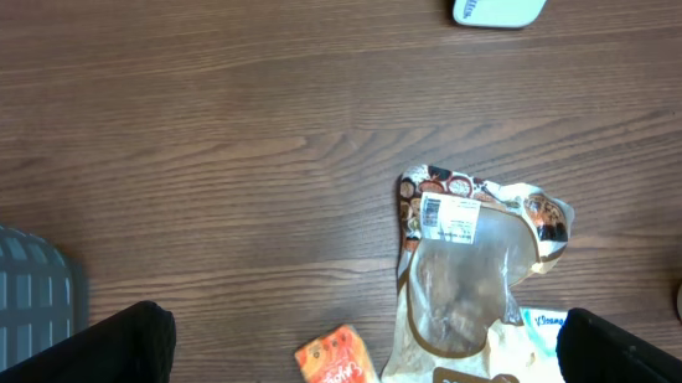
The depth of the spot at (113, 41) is 428 millimetres.
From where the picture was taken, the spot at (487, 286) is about 311 millimetres away.
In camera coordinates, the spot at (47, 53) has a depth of 426 millimetres.
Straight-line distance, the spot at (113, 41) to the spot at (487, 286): 438 millimetres.
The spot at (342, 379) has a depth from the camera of 322 millimetres.
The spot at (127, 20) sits 433 millimetres from the camera.
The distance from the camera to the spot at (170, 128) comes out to 404 millimetres.
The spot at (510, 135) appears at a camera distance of 394 millimetres.
